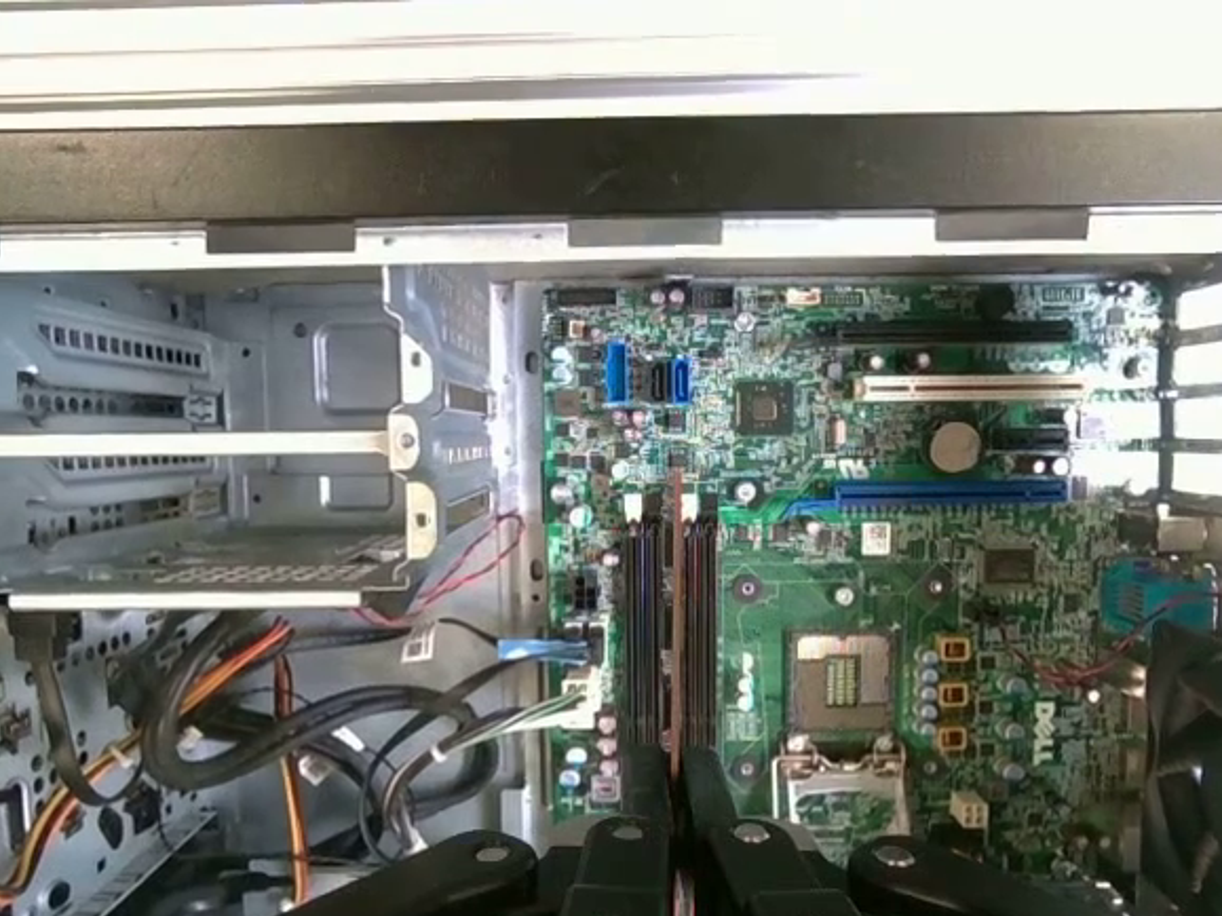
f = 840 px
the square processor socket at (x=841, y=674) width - 4.1 centimeters
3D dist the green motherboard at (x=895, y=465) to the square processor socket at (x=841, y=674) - 8.7 centimeters
